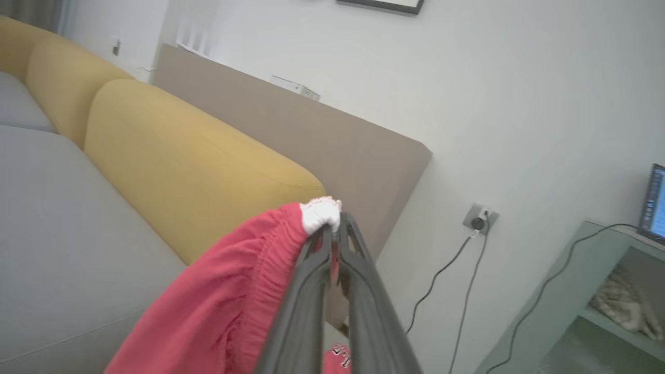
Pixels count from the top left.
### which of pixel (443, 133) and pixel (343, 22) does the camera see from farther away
pixel (343, 22)

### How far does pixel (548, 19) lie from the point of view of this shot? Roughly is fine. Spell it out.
seventy-six centimetres

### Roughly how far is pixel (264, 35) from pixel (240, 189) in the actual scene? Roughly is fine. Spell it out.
one hundred eight centimetres

